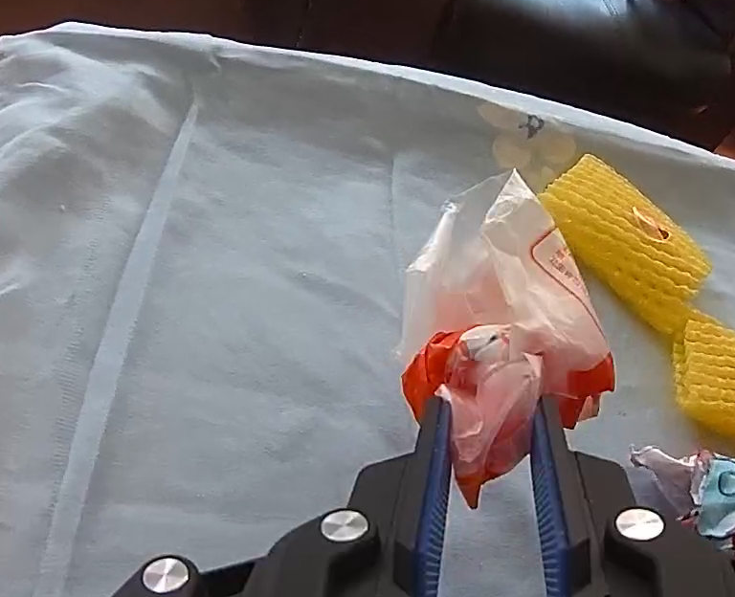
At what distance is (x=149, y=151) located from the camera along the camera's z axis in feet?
0.677

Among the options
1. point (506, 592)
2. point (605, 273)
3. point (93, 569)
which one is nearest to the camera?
point (93, 569)

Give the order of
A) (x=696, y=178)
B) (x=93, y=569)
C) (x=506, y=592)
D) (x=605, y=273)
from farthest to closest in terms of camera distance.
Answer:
1. (x=696, y=178)
2. (x=605, y=273)
3. (x=506, y=592)
4. (x=93, y=569)

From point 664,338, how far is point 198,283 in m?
0.181

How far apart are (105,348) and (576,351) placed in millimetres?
133

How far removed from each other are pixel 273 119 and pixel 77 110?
0.262 ft

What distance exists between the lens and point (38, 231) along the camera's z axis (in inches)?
6.91

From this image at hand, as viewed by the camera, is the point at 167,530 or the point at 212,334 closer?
the point at 167,530

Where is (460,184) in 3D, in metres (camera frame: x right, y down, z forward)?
(0.038, -0.047, 0.239)

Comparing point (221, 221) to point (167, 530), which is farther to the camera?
point (221, 221)

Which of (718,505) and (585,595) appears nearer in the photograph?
(585,595)

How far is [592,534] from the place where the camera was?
0.251 ft

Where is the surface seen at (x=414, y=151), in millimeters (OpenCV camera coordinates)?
(19, -61, 241)

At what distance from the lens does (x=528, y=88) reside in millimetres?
799

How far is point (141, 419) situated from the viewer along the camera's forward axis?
0.159m

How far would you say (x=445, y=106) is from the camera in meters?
0.246

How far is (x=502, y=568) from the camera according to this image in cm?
15.6

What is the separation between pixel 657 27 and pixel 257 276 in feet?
2.814

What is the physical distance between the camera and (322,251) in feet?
0.677

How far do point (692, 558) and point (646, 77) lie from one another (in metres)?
0.929

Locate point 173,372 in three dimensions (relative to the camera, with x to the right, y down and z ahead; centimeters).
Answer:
(-5.9, 2.2, 17.0)

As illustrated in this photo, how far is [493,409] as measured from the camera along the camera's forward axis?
115 mm

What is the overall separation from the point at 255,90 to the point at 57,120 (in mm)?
82
